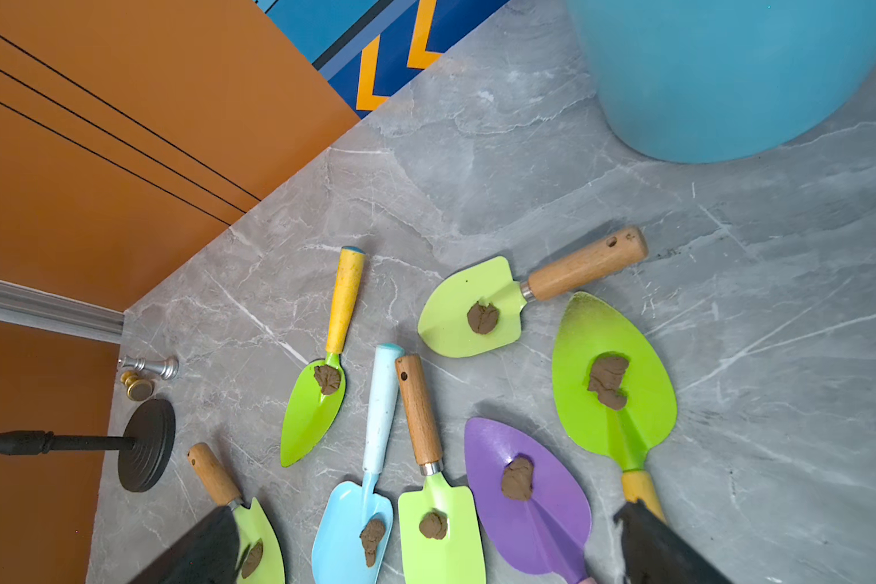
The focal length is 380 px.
(1) Please estimate the fingertips' distance from the purple trowel at (528, 507).
Solution: 20 centimeters.
